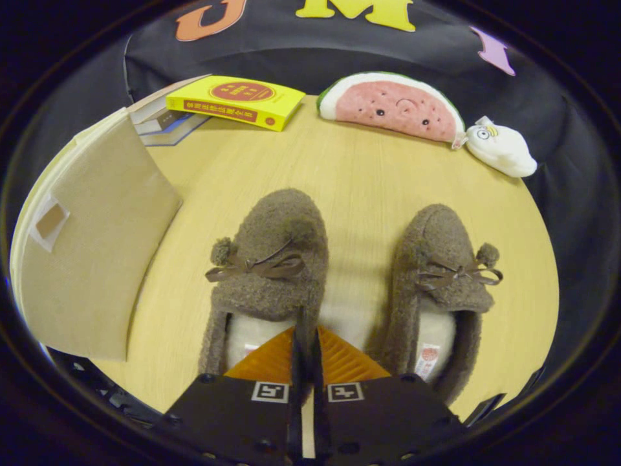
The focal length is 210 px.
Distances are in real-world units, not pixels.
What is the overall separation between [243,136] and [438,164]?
353mm

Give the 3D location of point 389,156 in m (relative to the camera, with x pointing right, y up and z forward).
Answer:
(0.128, 0.142, 0.301)

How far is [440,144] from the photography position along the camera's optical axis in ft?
1.125

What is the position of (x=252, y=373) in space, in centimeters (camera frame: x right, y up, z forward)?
(-2.7, -7.5, 7.3)

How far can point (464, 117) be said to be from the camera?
45.4cm

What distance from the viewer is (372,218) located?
0.232 m

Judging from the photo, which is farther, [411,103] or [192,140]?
[192,140]

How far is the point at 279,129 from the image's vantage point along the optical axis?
32.5 centimetres

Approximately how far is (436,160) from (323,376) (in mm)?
394

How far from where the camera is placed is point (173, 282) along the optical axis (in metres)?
0.167

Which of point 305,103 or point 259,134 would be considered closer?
point 259,134

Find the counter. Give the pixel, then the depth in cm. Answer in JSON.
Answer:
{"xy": [346, 188], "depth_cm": 25.7}

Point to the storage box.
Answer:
(87, 253)

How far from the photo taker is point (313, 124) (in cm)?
34.9

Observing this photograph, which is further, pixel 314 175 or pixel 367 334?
pixel 314 175

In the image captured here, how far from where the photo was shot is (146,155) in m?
0.146

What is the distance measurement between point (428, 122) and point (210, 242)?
0.428 metres

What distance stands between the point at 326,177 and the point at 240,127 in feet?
0.760

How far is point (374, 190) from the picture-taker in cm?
25.7
